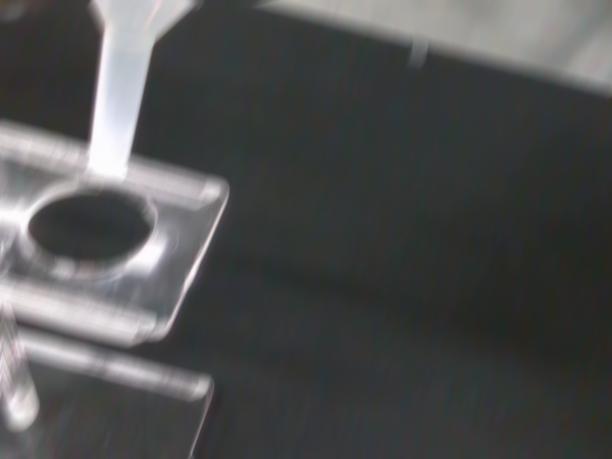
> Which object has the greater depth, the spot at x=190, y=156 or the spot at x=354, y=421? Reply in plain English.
The spot at x=190, y=156 is further away.
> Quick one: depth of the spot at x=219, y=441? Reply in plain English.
Estimated at 0.385 metres.
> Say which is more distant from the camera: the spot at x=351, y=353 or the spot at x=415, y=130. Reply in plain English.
The spot at x=415, y=130.
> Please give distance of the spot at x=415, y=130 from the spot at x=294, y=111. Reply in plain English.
Straight line: 0.121 metres.
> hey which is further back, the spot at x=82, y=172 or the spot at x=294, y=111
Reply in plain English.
The spot at x=294, y=111 is the more distant one.
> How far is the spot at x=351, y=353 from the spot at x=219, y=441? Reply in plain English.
Best guess: 0.109 metres.
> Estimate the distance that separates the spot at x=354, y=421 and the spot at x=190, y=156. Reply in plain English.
Around 0.271 metres.
